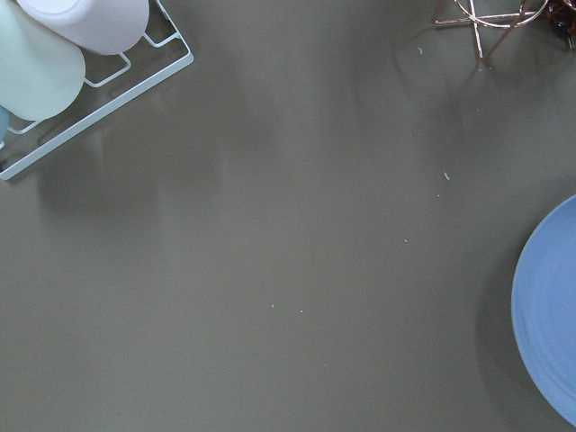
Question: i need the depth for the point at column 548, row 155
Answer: 39.3 centimeters

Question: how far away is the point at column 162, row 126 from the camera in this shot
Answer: 41.9 centimeters

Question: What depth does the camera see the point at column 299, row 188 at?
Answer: 40.3 centimeters

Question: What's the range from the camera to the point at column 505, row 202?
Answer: 39.0 centimeters

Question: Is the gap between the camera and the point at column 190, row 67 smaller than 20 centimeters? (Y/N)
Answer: N

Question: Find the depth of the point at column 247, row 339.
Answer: 38.8 centimeters

